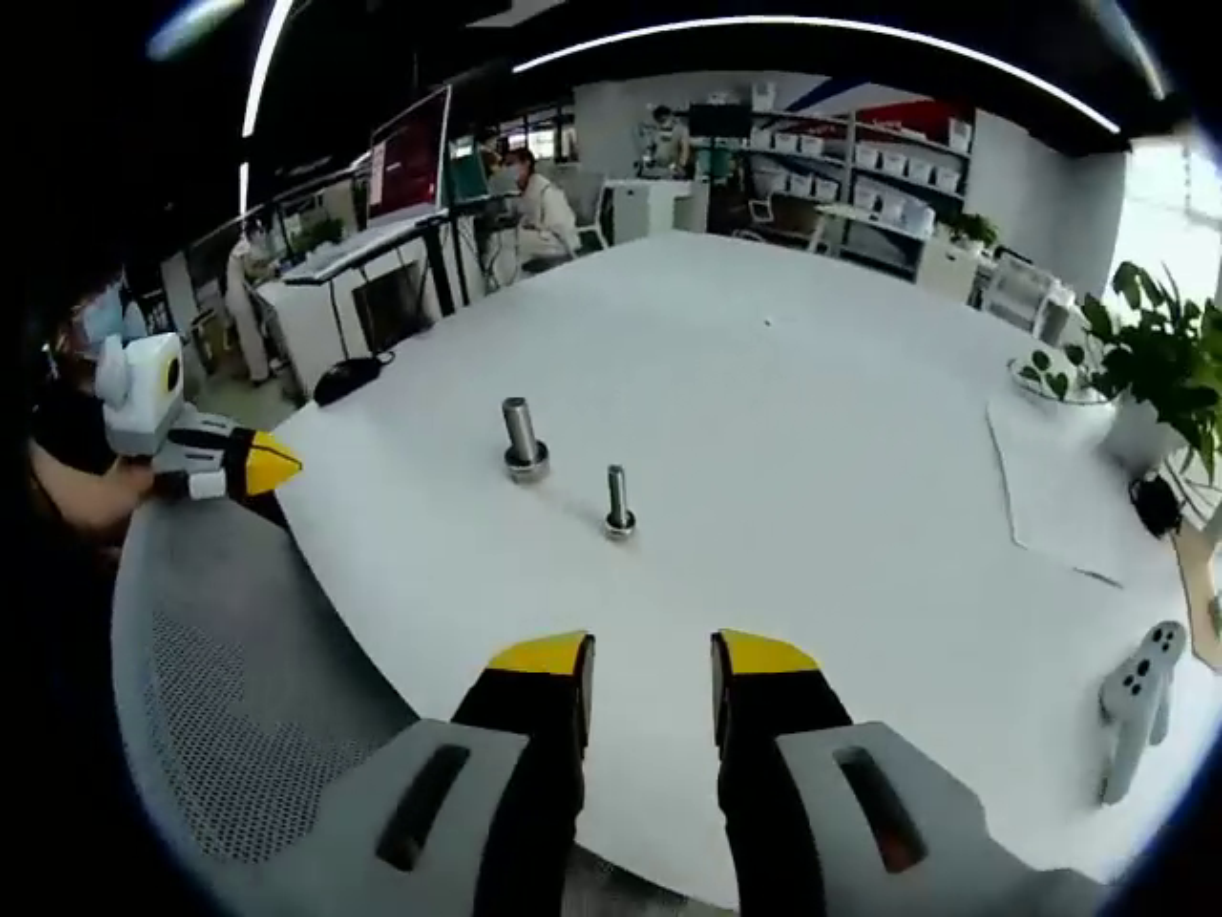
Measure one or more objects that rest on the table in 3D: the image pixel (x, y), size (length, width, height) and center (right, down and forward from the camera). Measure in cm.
1. metal bolt: [619, 522]; [1.6, 1.0, 5.8]; [0.5, 3.2, 25.8] cm

